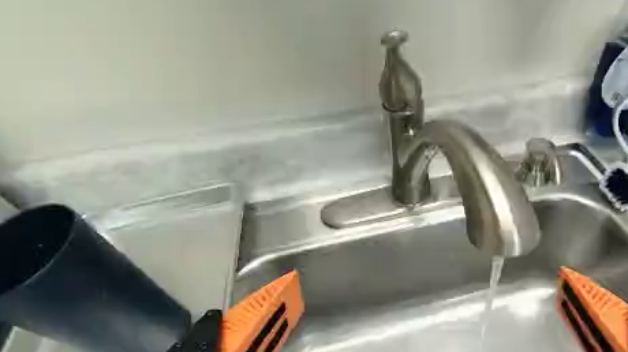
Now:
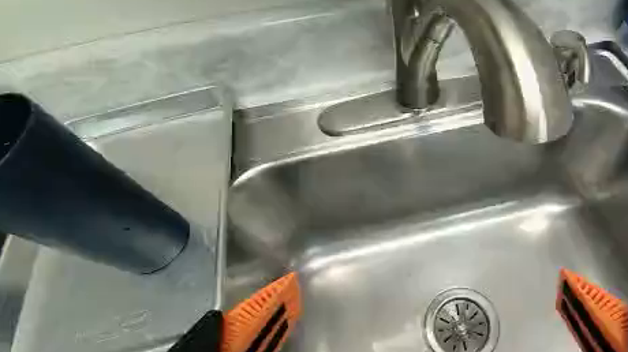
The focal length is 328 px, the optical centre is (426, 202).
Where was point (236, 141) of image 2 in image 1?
[245, 233]
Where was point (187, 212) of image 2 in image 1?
[191, 303]
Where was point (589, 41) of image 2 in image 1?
[559, 144]
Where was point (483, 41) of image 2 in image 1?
[463, 171]
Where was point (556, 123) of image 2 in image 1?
[527, 239]
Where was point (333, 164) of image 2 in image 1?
[334, 254]
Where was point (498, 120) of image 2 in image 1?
[479, 236]
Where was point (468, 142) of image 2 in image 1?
[458, 232]
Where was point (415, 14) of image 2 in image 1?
[410, 132]
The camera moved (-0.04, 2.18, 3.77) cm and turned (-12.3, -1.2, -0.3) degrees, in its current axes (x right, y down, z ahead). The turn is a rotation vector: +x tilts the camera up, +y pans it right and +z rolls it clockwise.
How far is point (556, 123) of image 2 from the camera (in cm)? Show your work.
In image 1: (527, 239)
Lens distortion: small
Without the rotation = (527, 239) rotated by (12.3, 1.2, 0.3) degrees = (534, 169)
Shift in y = 169 - 123 = 46 px
Pixels from centre = 169 - 202 = -33 px
Depth = (focal length · move down - pixels from centre · move ahead) / shift = (328 · 2.18 - (-33) · 3.77) / 46 = (715.04 - (-124.41)) / 46 = 839.45 / 46 = 18.2 cm
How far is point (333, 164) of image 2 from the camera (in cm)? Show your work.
In image 1: (334, 254)
Lens distortion: small
Without the rotation = (334, 254) rotated by (12.3, 1.2, 0.3) degrees = (342, 183)
Shift in y = 183 - 164 = 19 px
Pixels from centre = 183 - 202 = -19 px
Depth = (focal length · move down - pixels from centre · move ahead) / shift = (328 · 2.18 - (-19) · 3.77) / 19 = (715.04 - (-71.63)) / 19 = 786.67 / 19 = 41.4 cm
